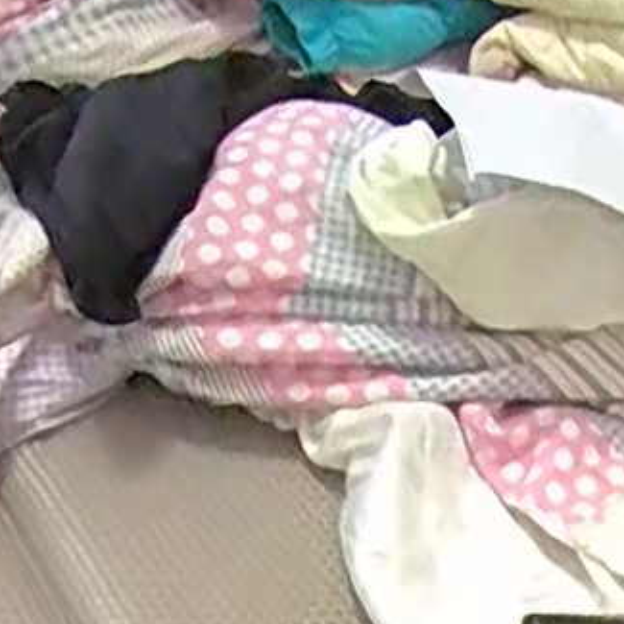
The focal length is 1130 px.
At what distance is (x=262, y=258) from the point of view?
51.9 cm

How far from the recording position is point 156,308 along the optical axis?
0.524m

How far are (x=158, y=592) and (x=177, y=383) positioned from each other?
0.324ft

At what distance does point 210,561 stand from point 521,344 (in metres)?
0.180

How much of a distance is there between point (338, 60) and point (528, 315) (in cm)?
32.1

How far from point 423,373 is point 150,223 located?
15.0cm

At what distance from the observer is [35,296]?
0.542 meters

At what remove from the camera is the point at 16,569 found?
19.74 inches

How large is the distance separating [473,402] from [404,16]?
1.226ft

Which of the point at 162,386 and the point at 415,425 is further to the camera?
the point at 162,386

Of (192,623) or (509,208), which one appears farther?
(192,623)

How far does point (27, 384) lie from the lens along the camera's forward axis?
21.35 inches

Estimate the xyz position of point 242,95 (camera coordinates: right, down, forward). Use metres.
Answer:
(-0.035, -0.109, 0.572)

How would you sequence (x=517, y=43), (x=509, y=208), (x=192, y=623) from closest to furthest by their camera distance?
(x=509, y=208) < (x=192, y=623) < (x=517, y=43)

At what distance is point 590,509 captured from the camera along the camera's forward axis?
48.7 centimetres

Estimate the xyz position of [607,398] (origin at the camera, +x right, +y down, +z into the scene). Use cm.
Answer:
(14.2, 4.2, 53.9)

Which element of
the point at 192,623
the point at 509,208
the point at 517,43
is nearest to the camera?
the point at 509,208

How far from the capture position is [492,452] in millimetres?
516

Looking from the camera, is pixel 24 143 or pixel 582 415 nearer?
pixel 582 415

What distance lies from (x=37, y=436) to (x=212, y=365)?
0.306 feet

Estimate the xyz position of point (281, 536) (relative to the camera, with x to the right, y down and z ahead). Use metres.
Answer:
(-0.015, 0.108, 0.548)

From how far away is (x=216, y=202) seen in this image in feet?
1.737

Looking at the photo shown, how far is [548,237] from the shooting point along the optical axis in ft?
1.627
